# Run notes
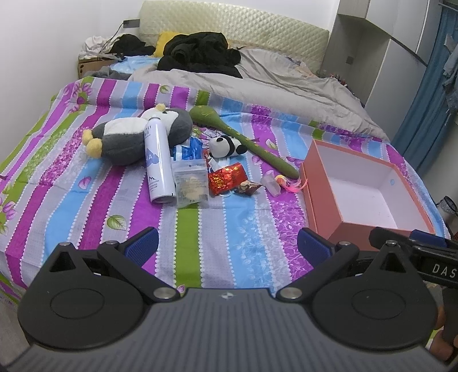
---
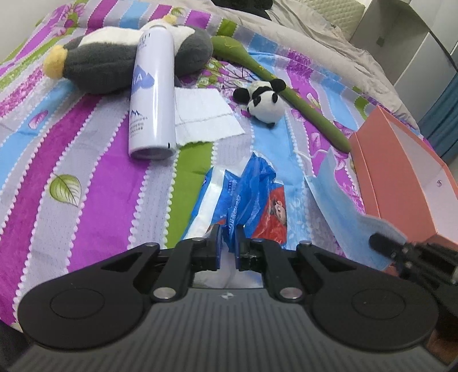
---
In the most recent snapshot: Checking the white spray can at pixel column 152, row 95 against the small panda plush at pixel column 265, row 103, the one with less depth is the white spray can.
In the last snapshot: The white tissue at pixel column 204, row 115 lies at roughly 0.328 m from the camera.
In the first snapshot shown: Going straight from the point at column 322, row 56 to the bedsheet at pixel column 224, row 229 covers 2.127 m.
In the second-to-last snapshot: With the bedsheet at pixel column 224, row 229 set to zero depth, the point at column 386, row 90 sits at 1.143 m.
